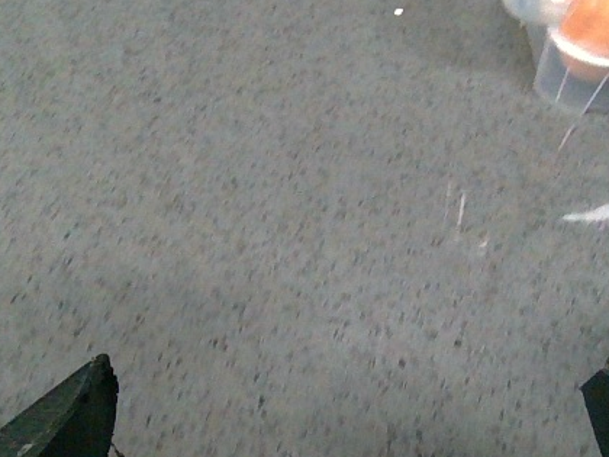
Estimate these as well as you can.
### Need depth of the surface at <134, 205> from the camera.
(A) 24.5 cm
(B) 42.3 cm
(A)

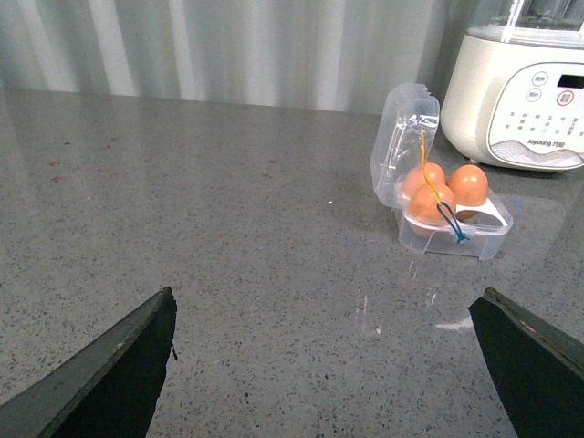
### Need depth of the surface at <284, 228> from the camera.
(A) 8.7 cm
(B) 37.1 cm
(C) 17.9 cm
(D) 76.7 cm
(B)

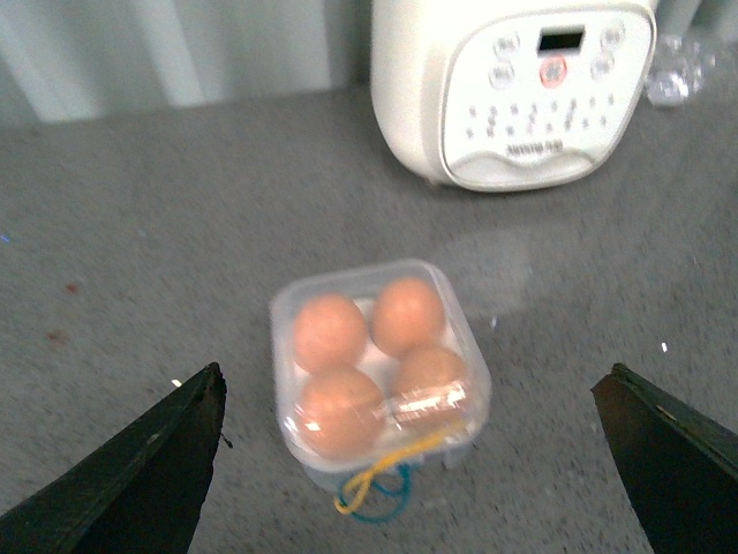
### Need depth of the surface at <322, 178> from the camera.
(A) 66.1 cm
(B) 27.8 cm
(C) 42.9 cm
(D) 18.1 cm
(C)

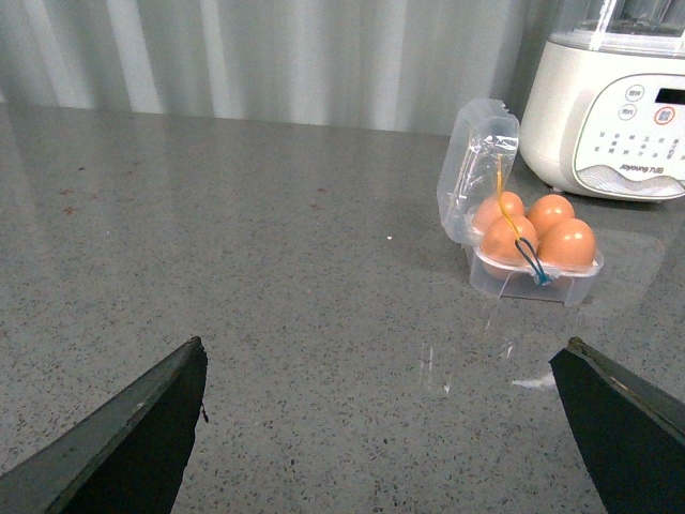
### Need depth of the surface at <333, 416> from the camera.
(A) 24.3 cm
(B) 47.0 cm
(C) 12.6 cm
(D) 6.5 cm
(A)

